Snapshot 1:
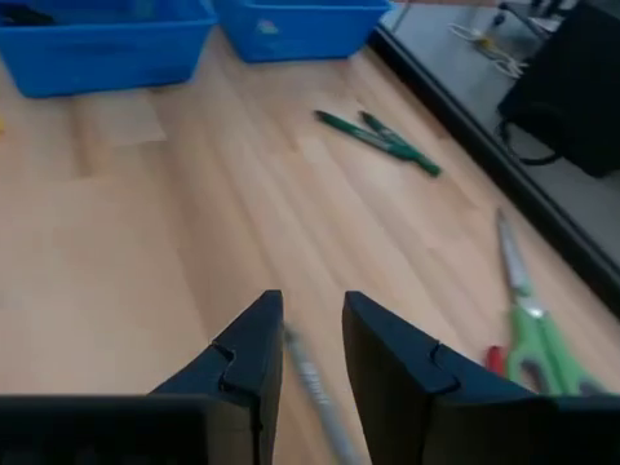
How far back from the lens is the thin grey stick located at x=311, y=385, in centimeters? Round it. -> 21 cm
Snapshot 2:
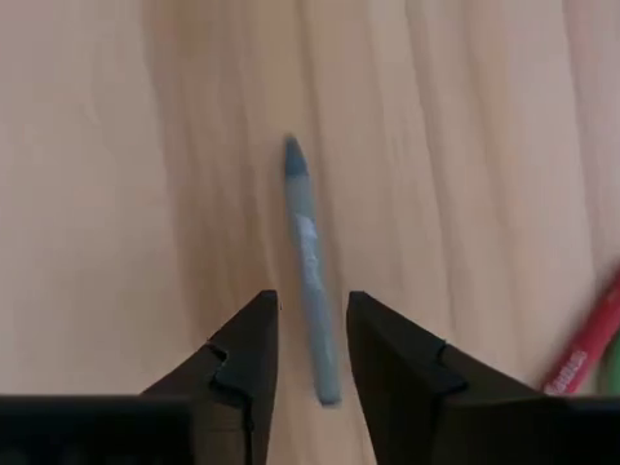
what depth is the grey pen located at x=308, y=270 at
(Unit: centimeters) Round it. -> 14 cm
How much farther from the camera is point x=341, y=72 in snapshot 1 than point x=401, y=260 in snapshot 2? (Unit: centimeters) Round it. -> 27 cm
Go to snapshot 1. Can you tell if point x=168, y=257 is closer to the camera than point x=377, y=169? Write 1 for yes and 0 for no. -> 1
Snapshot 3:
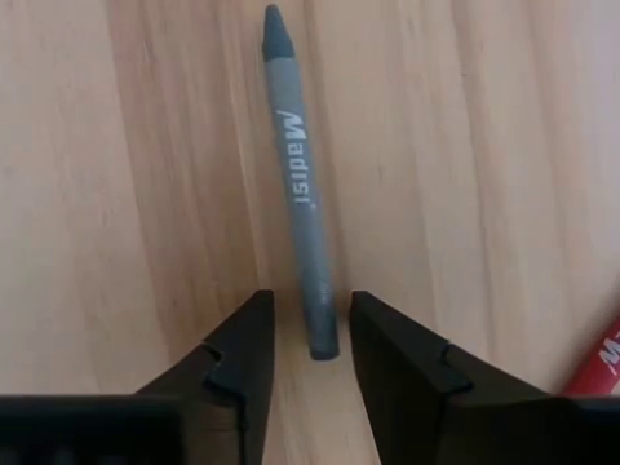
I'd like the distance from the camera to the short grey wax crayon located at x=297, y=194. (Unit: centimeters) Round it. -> 10 cm
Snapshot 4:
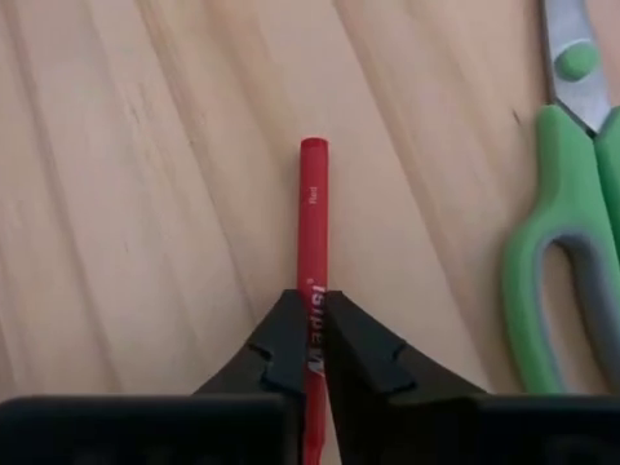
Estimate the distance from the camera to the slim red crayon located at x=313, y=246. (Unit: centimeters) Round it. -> 11 cm
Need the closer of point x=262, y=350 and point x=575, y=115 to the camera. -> Point x=262, y=350
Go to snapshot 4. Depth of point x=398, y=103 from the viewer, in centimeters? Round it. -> 13 cm
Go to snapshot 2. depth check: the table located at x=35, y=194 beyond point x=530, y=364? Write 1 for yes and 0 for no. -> 0
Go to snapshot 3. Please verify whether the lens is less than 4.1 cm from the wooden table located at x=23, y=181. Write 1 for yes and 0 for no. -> 0
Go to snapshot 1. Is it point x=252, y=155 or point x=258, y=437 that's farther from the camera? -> Point x=252, y=155
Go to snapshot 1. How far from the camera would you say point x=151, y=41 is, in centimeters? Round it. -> 29 cm
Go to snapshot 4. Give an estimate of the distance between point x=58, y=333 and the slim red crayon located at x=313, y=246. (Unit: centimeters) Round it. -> 7 cm
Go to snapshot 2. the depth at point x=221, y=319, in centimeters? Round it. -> 14 cm
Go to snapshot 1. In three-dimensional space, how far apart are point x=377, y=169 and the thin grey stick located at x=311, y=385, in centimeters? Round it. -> 19 cm
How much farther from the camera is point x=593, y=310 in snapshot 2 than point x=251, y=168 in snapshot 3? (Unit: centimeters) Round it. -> 5 cm
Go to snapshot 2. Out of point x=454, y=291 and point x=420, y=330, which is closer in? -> Point x=420, y=330
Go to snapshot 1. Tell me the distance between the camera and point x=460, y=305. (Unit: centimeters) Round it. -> 28 cm
